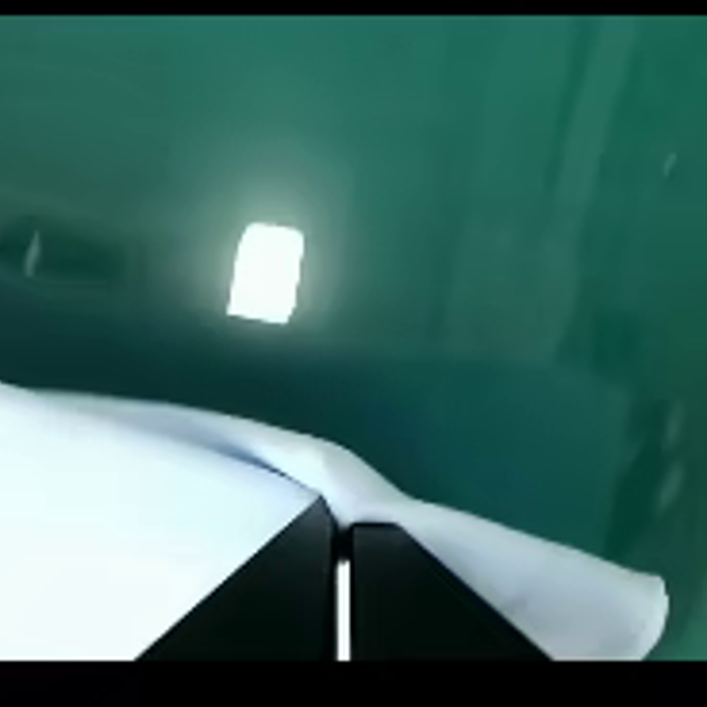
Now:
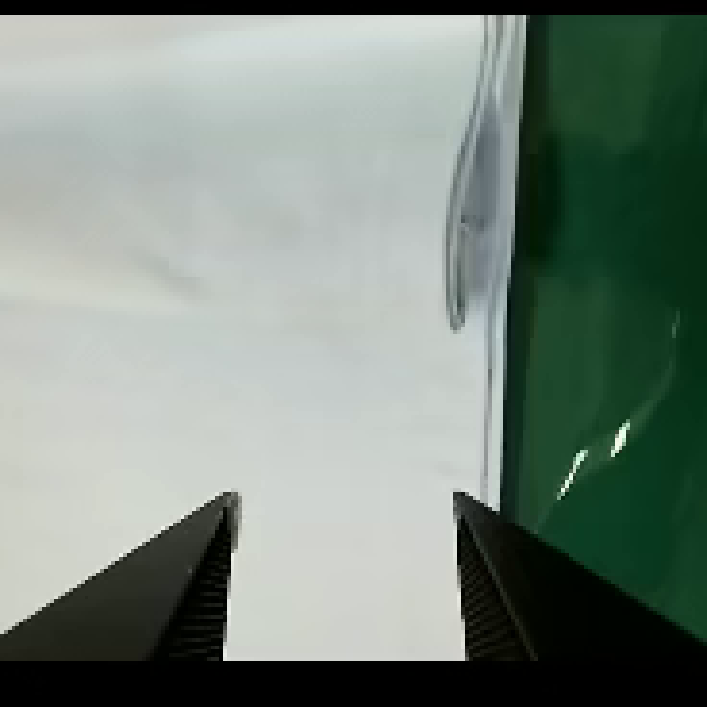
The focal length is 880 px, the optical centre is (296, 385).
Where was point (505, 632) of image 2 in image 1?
on the gripper
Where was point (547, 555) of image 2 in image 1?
on the gripper
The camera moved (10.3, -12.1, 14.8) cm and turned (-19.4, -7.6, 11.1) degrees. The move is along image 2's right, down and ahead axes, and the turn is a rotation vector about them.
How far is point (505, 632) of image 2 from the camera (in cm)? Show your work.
In image 1: it moves with the camera, so can't triangulate
Depth ≈ 13.1 cm
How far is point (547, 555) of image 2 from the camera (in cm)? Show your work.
In image 1: it moves with the camera, so can't triangulate
Depth ≈ 13.3 cm
